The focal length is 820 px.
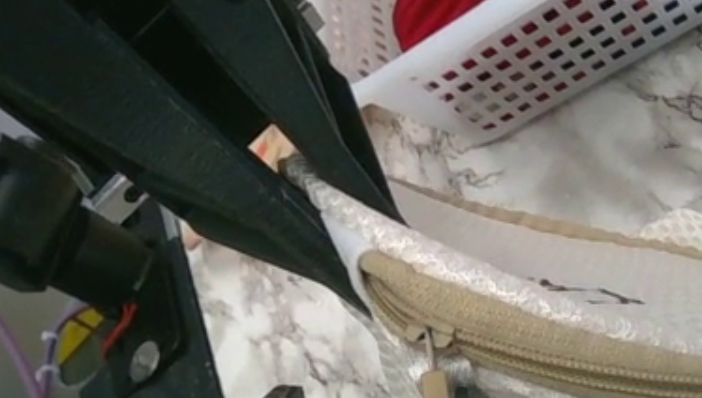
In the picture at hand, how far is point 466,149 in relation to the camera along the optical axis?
45.7 centimetres

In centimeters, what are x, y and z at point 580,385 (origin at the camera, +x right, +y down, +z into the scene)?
(4.0, 3.2, 13.5)

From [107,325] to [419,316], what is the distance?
1.687 ft

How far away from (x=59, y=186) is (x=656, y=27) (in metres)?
0.378

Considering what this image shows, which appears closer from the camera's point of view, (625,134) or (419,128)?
(625,134)

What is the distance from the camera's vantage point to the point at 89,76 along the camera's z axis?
162 mm

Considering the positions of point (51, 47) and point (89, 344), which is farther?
point (89, 344)

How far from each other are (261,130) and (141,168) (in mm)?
27

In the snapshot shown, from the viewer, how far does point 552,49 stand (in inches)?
14.61

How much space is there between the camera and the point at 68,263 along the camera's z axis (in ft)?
1.858

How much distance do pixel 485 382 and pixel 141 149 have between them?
81 millimetres

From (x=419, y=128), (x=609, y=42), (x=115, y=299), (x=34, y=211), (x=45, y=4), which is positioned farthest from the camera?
(x=115, y=299)

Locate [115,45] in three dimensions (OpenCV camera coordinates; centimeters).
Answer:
(-4.4, -2.8, 16.2)

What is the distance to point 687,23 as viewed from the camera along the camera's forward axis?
0.376 m

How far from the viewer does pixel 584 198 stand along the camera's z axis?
0.386 m

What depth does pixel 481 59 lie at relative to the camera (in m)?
0.367

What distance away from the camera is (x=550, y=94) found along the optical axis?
1.331ft

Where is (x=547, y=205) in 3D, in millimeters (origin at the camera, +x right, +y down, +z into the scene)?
(98, 4, 399)

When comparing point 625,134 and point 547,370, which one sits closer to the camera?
point 547,370

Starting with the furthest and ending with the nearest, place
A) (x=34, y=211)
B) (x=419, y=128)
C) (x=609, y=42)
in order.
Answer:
(x=34, y=211) > (x=419, y=128) > (x=609, y=42)

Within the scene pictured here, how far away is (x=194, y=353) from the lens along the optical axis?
1.753ft

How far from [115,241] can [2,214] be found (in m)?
0.087

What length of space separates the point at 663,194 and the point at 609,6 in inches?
3.35
